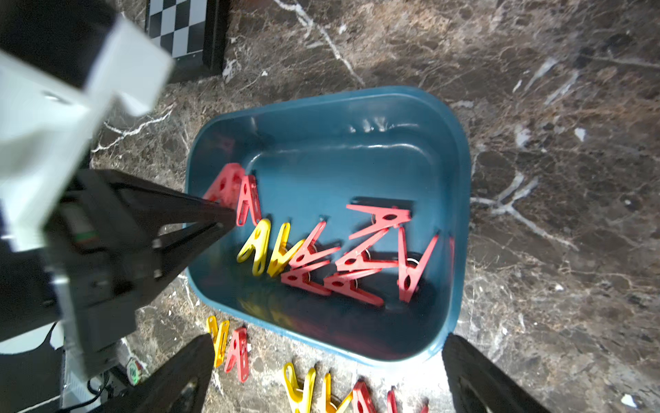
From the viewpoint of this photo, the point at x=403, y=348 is 0.149 m away.
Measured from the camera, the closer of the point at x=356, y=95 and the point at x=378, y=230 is the point at x=356, y=95.
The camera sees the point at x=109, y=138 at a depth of 0.446 m.
